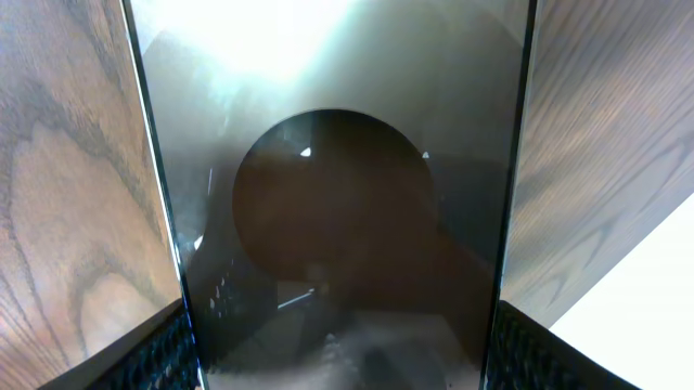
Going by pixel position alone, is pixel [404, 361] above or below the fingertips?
Pixel [404, 361] appears below the fingertips in the frame.
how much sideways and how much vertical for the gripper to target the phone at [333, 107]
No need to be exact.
Pointing the fingers straight at the phone calls for a shift of 0 inches to the left and 2 inches up.
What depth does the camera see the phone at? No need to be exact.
The depth of the phone is 3 inches.
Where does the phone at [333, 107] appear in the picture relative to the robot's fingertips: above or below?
The phone at [333, 107] appears above the robot's fingertips in the picture.
